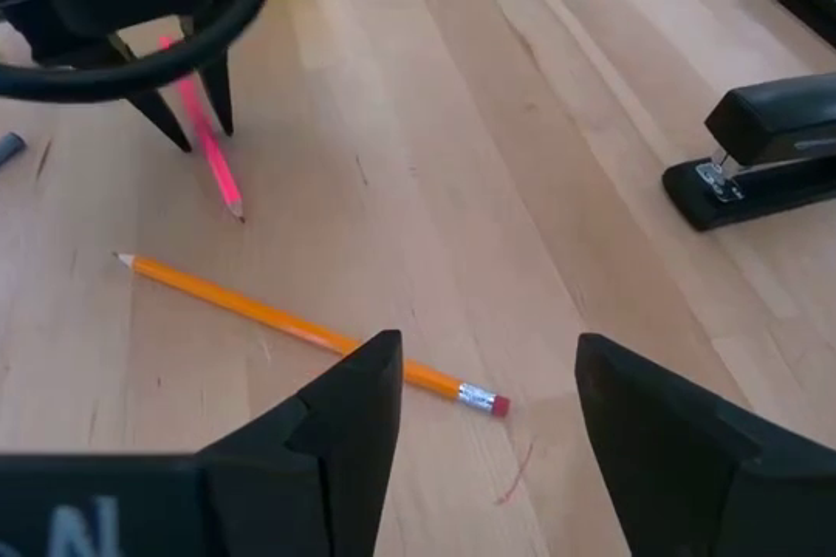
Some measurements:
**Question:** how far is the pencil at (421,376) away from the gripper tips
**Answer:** 88 millimetres

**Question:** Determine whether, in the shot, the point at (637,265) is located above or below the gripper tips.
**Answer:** above

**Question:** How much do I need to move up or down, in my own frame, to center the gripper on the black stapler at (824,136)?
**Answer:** 38 millimetres up

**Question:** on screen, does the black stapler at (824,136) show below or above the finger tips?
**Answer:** above

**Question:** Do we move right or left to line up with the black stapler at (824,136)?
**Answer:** right

